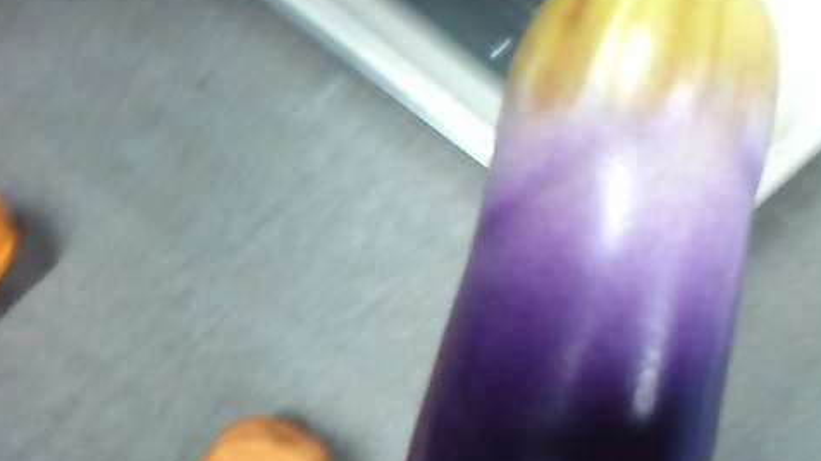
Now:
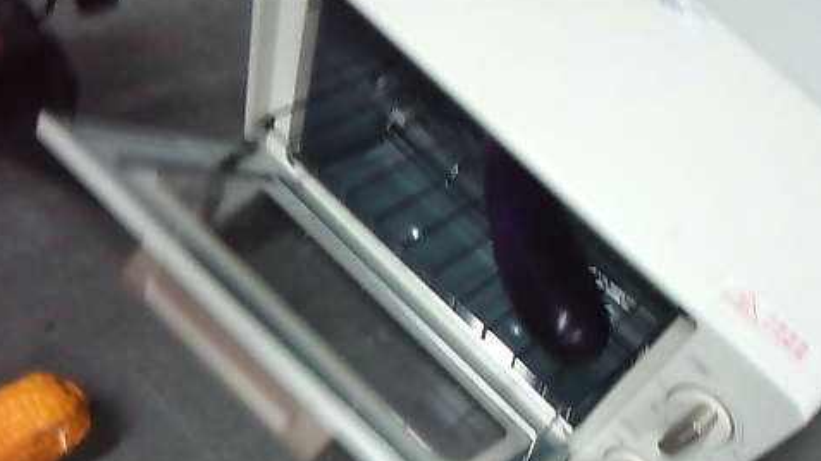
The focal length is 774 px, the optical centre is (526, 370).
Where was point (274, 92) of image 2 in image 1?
out of view
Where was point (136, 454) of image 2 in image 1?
[80, 271]
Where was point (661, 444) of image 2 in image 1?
hidden
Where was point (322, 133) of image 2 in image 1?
out of view
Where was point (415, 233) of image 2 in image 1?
out of view
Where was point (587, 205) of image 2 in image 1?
out of view
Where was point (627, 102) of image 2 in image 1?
out of view
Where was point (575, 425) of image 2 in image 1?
hidden
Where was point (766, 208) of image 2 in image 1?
out of view
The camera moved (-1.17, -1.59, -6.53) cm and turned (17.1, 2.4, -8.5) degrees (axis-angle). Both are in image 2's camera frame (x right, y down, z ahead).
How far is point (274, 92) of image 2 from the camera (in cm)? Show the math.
In image 1: out of view, so can't triangulate
Depth by eye ≈ 47.6 cm
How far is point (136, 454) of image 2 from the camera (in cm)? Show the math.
In image 1: (80, 271)
Lens distortion: small
With the camera's turn undone = (80, 271) rotated by (-17.1, -2.4, 8.5) degrees = (41, 434)
Disparity in x = 41 - 136 = -95 px
Pixels from centre = 41 - 526 = -485 px
Depth = (focal length * move right - pixels from centre * move ahead) / disparity = (774 * (-1.17) - (-485) * (-6.53)) / (-95) = (-905.58 - 3167.05) / (-95) = -4072.63 / (-95) = 42.9 cm
